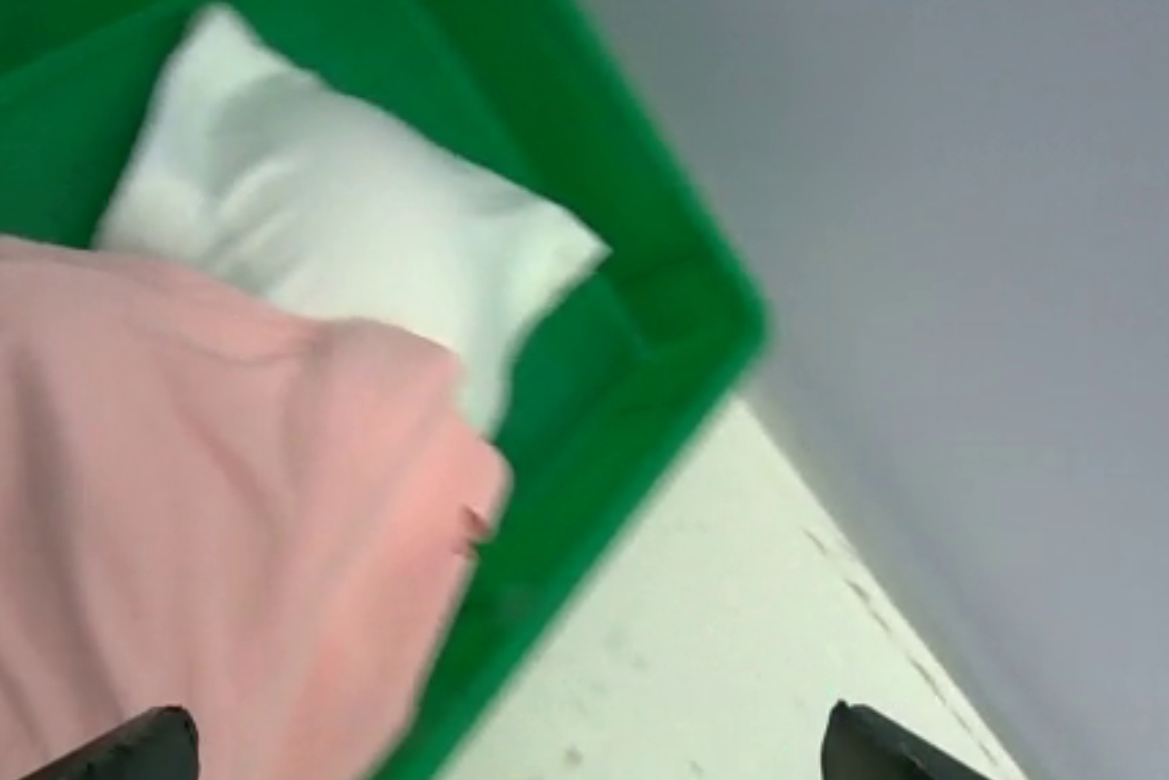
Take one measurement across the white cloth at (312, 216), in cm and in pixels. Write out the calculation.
Actual size: about 14.8 cm
Edge pixels: (146, 116), (523, 344)
Size in pixels = sqrt((523 - 146)^2 + (344 - 116)^2) = 441 px
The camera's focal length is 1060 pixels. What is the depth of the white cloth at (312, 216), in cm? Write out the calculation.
Depth = focal length * actual size / size in pixels = 1060 * 14.8 / 441 = 35.6 cm
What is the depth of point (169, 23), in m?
0.359
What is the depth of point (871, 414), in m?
0.548
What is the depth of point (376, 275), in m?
0.338
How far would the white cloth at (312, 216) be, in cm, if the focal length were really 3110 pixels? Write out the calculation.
Depth = focal length * actual size / size in pixels = 3110 * 14.8 / 441 = 104.4 cm
